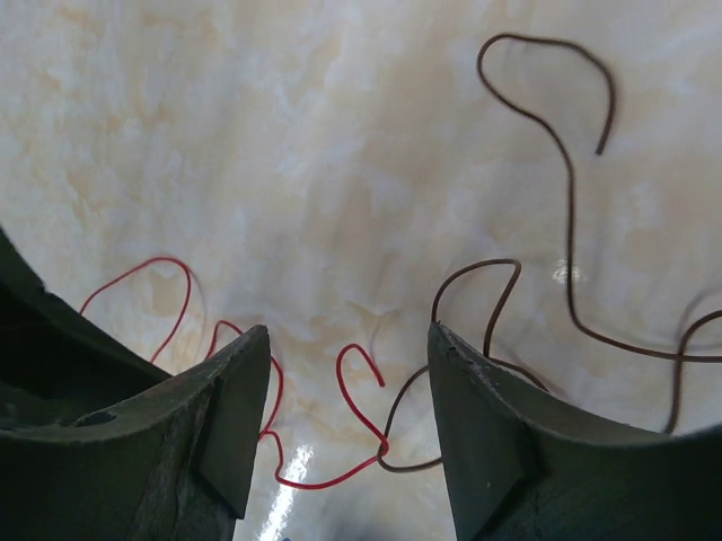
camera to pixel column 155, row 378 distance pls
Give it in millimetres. about 173 millimetres
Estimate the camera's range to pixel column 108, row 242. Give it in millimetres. about 304 millimetres
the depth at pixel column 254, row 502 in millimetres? about 241 millimetres
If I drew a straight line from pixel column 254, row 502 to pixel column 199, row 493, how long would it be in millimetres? about 185 millimetres
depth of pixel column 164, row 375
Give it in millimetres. about 177 millimetres
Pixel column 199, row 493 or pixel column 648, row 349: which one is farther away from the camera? pixel column 648, row 349
